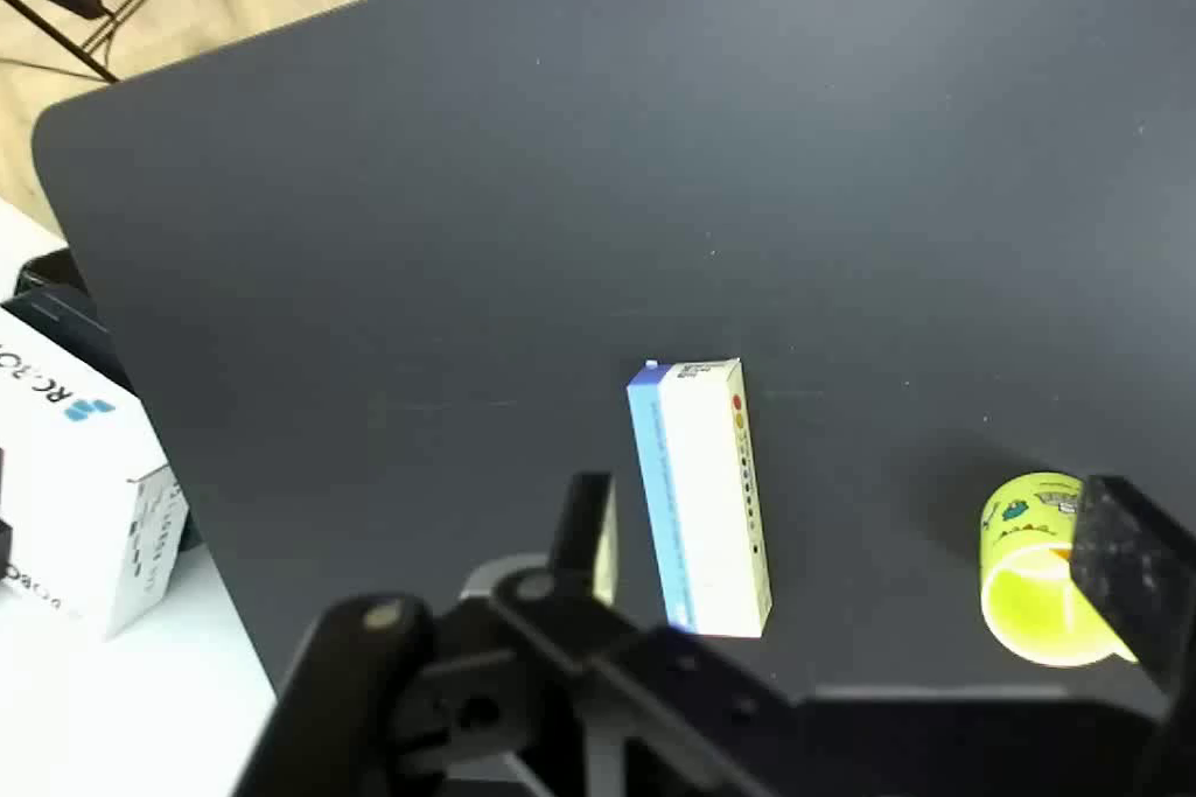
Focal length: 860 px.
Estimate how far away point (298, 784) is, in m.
0.081
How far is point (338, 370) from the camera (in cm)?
71.3
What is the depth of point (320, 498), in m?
0.775
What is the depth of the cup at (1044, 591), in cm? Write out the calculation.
True span: about 12.3 cm
Opposite edges: (1011, 480), (1067, 667)
Span in the image = sqrt((1067 - 1011)^2 + (667 - 480)^2) = 195 px
Distance = focal length * true span / span in the image = 860 * 12.3 / 195 = 54.2 cm
